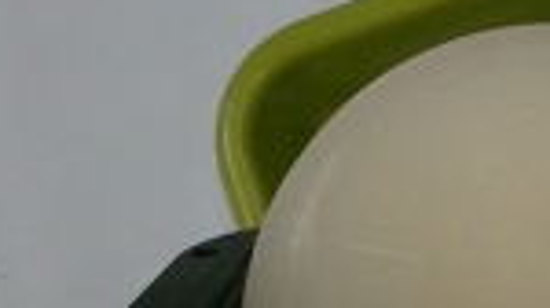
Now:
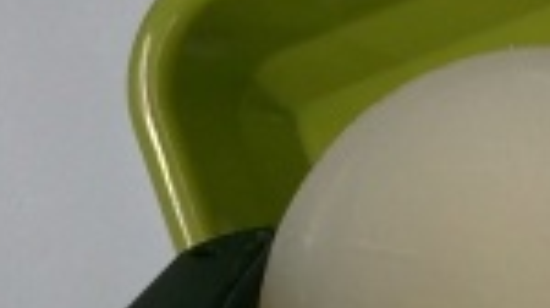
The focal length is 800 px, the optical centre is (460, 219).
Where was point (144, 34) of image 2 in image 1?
[229, 96]
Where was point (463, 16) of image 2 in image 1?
hidden
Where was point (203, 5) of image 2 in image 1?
[279, 71]
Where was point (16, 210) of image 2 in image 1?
[93, 246]
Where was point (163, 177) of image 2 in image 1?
[241, 214]
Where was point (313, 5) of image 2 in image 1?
[368, 73]
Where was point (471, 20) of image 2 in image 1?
hidden
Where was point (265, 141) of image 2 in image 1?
hidden
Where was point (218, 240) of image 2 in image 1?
on the gripper
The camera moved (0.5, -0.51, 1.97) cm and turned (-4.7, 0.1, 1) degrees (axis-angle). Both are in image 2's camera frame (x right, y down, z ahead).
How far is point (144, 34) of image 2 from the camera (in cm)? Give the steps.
Same point in image 1: (229, 96)
Lens distortion: small
With the camera's turn undone = (229, 96) rotated by (4.7, -0.1, -1) degrees = (221, 32)
Disparity in x = 221 - 144 = 77 px
Pixels from centre = 221 - 460 = -239 px
Depth = (focal length · move right - pixels from centre · move ahead) / disparity = (800 · 0.5 - (-239) · 1.97) / 77 = (400 - (-470.83)) / 77 = 870.83 / 77 = 11.3 cm
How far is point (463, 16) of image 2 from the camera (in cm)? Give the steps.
Same point in image 1: hidden, so can't triangulate
Depth ≈ 13.3 cm
